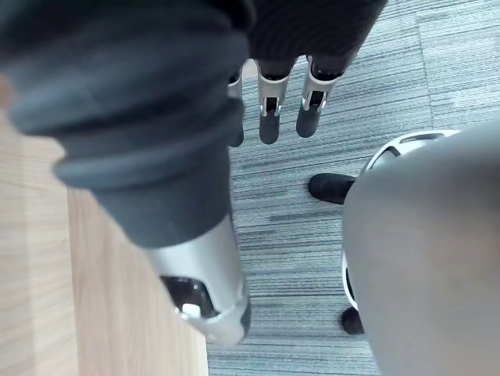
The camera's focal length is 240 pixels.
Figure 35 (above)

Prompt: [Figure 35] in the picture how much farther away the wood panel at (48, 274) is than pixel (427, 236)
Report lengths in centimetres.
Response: 49.3 cm

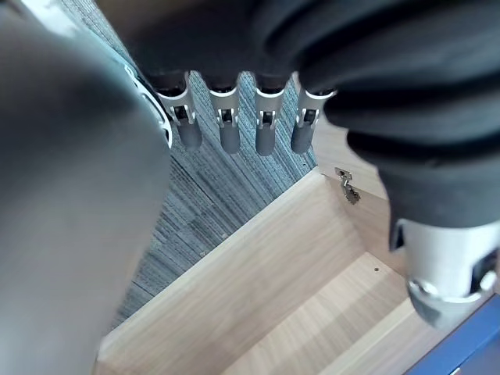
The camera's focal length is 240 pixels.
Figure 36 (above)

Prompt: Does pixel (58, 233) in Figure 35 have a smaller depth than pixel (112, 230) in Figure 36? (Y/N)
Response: N

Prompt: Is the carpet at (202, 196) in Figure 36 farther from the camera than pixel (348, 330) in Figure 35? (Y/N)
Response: Y

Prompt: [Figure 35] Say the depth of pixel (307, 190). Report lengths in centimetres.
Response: 58.3 cm

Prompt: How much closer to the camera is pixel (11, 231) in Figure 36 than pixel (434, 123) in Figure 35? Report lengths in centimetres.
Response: 43.3 cm

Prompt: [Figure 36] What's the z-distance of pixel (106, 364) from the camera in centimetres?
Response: 63.8 cm

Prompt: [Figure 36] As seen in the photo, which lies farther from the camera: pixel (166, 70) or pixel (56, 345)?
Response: Pixel (56, 345)

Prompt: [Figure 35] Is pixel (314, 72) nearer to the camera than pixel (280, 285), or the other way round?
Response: Pixel (314, 72)

